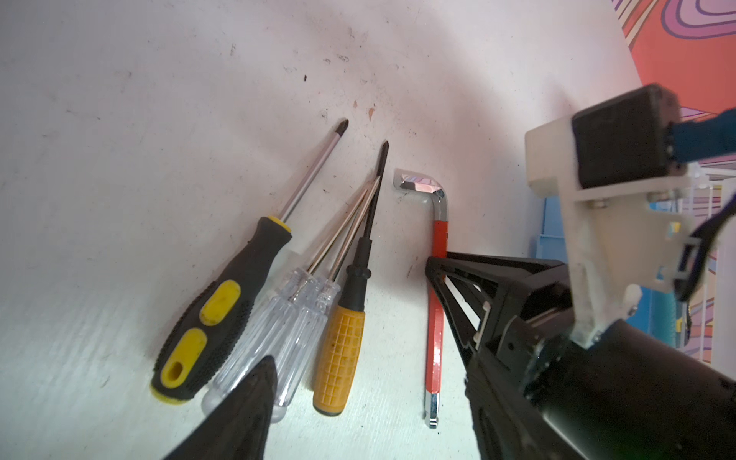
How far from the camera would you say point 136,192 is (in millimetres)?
115

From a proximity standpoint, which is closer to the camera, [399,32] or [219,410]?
[219,410]

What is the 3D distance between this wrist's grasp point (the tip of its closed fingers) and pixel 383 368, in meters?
0.10

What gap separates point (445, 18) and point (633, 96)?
170mm

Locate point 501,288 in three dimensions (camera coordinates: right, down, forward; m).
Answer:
(0.065, 0.029, 0.129)

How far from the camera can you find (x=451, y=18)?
0.705 feet

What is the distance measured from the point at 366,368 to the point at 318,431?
0.04 metres

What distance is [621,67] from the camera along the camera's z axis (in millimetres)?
430

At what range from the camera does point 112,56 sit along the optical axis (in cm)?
10.9

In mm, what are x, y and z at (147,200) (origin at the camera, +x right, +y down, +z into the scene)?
(-101, -11, 117)

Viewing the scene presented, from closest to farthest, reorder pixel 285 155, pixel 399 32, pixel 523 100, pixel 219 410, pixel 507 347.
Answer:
pixel 219 410, pixel 507 347, pixel 285 155, pixel 399 32, pixel 523 100

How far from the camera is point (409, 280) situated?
0.650 feet

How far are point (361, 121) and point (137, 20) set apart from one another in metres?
0.12

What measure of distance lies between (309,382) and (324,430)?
0.110 ft

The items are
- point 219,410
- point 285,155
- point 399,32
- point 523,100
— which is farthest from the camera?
point 523,100

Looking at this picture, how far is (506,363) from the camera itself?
4.20 inches

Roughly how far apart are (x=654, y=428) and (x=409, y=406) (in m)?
0.15

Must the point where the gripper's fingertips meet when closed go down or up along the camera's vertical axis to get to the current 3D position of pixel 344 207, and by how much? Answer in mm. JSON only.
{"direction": "up", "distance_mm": 62}

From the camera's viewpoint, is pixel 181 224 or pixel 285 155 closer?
pixel 181 224

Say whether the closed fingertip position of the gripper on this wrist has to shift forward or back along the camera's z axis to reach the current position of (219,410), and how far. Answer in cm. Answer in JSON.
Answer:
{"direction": "back", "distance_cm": 2.6}

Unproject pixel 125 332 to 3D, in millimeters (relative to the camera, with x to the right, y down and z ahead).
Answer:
(-109, 44, 114)

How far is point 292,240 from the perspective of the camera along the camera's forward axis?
152 mm

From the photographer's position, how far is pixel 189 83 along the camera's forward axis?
12.3cm

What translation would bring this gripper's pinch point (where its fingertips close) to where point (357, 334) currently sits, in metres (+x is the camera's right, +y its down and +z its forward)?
(-0.007, 0.010, 0.059)

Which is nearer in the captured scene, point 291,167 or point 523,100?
point 291,167

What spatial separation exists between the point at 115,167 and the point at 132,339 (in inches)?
2.80

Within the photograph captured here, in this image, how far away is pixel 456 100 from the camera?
0.22m
